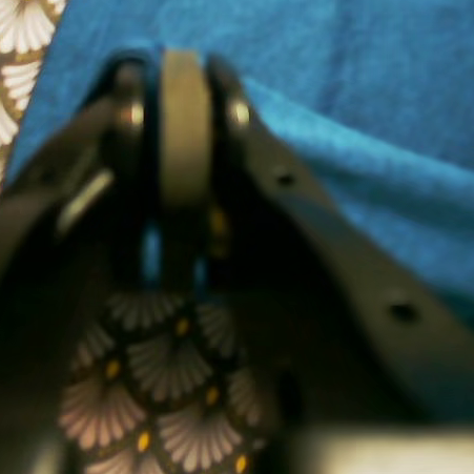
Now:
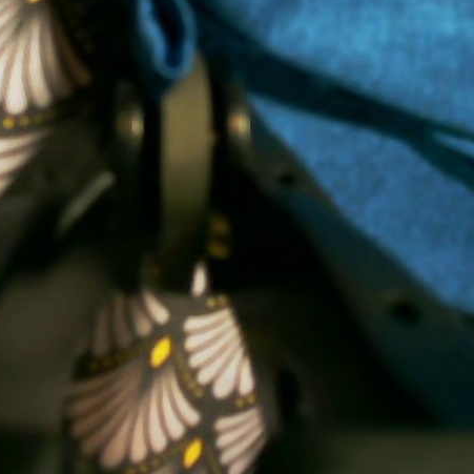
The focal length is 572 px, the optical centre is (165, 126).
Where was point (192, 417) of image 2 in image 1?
[141, 416]
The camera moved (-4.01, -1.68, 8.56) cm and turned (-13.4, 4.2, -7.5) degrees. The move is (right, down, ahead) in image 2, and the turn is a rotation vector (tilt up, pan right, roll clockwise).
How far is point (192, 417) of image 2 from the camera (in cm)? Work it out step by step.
Match in image 1: (141, 416)
Lens distortion: small
Corrected for the turn = (141, 416) rotated by (13.4, -4.2, 7.5) degrees = (76, 257)
Shift in y = 257 - 417 = -160 px
Pixels from centre = 257 - 126 = 131 px
Depth = (focal length · move down - pixels from centre · move ahead) / shift = (572 · (-1.68) - 131 · 8.56) / (-160) = (-960.96 - 1121.36) / (-160) = -2082.32 / (-160) = 13.0 cm
